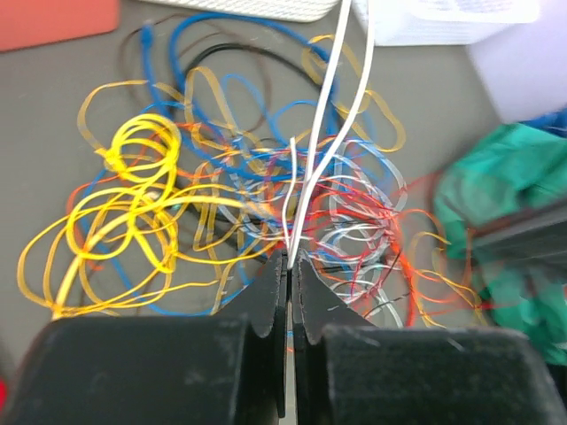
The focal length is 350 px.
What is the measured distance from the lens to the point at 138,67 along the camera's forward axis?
36.5 centimetres

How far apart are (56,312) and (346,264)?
281mm

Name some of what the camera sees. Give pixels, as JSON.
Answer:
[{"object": "white cable", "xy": [342, 136]}]

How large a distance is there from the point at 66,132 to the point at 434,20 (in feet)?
1.518

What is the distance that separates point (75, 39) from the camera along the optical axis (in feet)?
1.133

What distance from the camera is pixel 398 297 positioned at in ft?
1.374

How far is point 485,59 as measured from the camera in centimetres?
67.0

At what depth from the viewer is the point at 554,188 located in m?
0.418

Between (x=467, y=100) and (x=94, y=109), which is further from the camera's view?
(x=467, y=100)

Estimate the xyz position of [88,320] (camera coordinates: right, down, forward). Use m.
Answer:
(-0.020, 0.011, 0.035)

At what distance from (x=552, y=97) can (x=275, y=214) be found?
0.567 meters

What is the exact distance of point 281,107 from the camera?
0.432m

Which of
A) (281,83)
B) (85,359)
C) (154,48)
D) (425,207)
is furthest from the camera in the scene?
(425,207)

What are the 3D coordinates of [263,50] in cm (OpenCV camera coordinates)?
(-3.1, -20.9, 44.3)

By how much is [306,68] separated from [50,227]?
0.357 metres

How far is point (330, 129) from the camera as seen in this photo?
449mm

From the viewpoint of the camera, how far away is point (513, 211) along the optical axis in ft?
1.432
